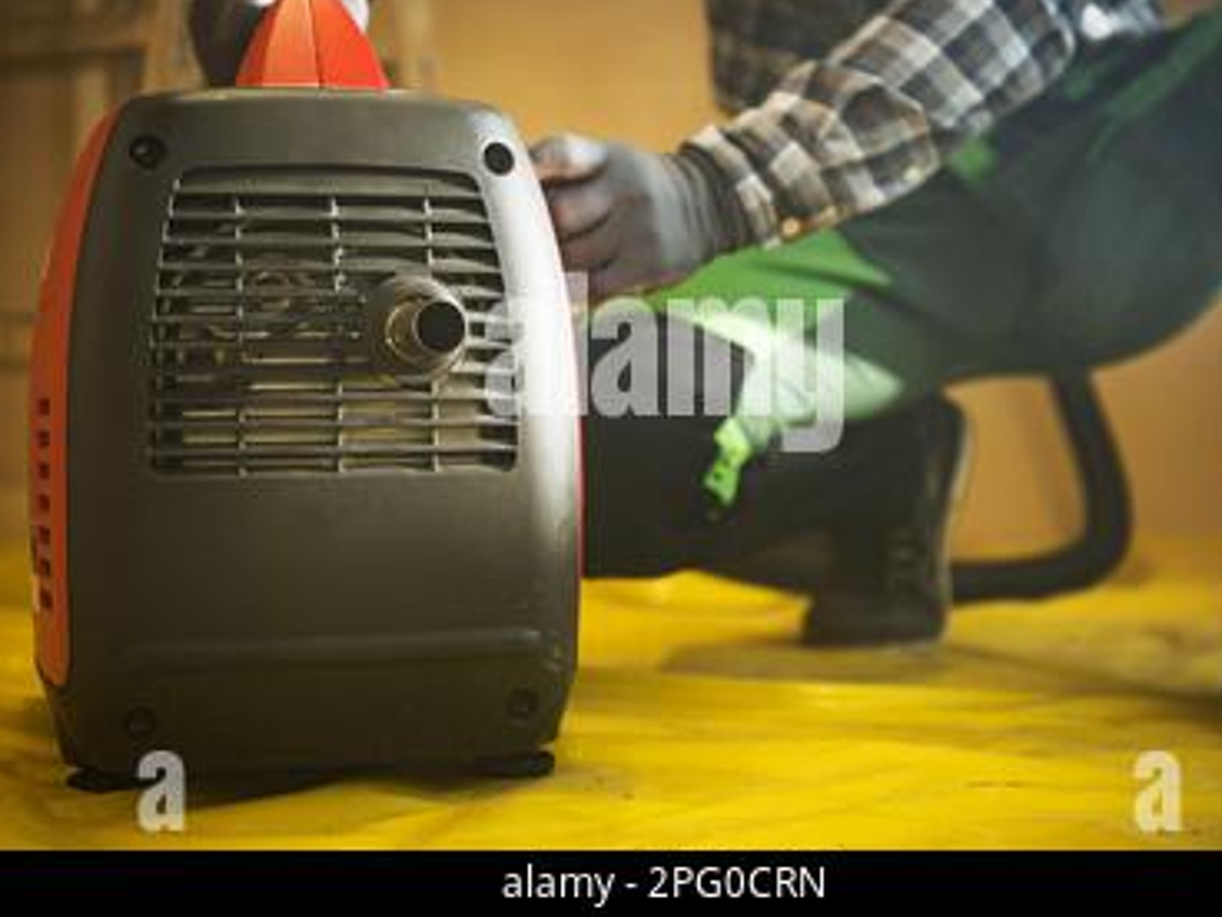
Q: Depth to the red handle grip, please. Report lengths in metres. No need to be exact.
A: I'd estimate 1.5 m.
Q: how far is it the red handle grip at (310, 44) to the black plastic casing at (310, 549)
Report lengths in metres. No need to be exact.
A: The distance is about 0.3 m.
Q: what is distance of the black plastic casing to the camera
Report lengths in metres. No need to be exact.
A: 1.4 m, roughly.
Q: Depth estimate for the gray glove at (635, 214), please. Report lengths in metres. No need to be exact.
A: Roughly 1.7 m.
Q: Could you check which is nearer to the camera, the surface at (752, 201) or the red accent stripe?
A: That would be the red accent stripe.
